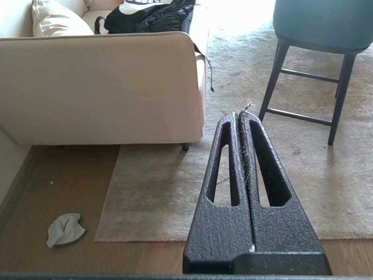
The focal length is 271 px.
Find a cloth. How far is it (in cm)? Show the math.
Pixel: (65, 229)
Edges: (58, 217), (68, 243)
Apparent span = √((68 - 58)² + (243 - 217)²) = 28 px
Physical span ≈ 11.9 cm
Distance from the camera = focal length · physical span / apparent span = 271 · 11.9 / 28 = 115.2 cm
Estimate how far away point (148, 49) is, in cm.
84.2
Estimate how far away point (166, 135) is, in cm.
117.2
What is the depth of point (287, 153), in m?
1.327
